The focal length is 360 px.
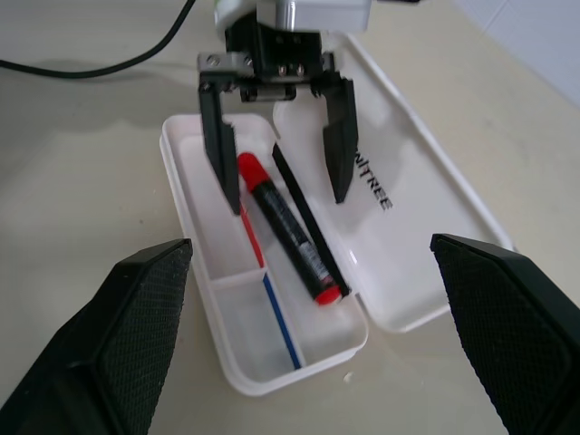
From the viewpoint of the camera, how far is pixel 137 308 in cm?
6.7

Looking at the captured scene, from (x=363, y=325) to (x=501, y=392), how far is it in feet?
0.498

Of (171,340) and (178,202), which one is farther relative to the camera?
(178,202)

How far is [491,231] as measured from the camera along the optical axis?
0.172 meters

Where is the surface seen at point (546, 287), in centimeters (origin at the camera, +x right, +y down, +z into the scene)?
(4.9, 1.3, 6.6)

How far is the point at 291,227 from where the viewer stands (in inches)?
9.41

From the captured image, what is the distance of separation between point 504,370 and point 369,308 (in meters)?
0.156

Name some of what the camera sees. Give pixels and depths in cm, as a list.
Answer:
- red marker (285, 225): 24.0 cm
- pencil case (399, 264): 21.0 cm

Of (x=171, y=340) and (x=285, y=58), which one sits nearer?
(x=171, y=340)

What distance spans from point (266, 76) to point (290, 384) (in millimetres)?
168

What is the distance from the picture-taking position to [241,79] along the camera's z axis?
0.675 feet

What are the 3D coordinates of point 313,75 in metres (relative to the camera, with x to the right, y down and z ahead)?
(0.017, -0.083, 0.209)

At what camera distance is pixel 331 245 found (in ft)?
0.813

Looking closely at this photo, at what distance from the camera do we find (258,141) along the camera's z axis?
11.68 inches

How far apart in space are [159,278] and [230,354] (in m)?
0.126

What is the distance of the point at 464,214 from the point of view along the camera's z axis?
184 millimetres

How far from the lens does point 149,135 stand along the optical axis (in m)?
0.268

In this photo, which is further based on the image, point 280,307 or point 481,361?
point 280,307
